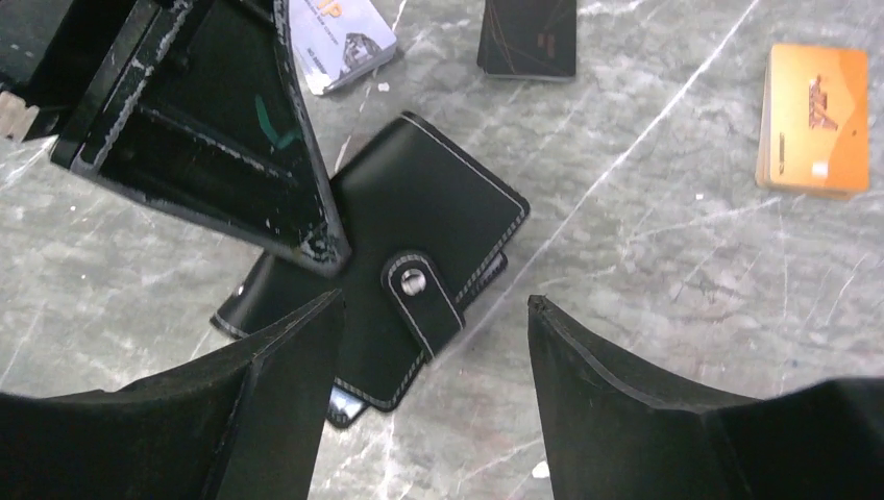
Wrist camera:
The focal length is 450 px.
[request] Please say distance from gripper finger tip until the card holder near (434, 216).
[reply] 3.8cm.
